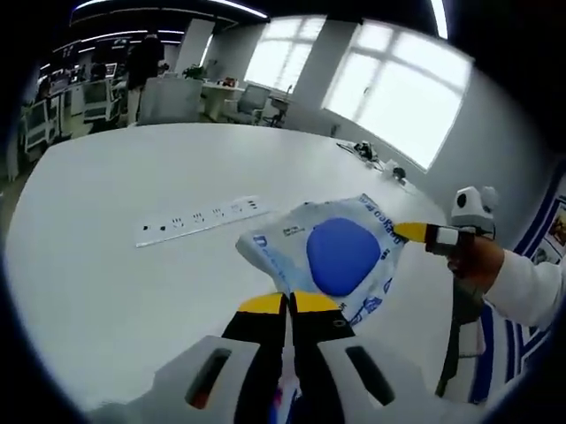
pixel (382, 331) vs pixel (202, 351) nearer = pixel (202, 351)
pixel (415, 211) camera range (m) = 0.85
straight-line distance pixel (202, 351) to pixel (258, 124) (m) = 2.89
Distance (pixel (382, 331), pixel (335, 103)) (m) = 2.73
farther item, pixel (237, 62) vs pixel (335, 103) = pixel (237, 62)
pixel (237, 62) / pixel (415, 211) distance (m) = 4.94
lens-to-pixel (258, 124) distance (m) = 2.58
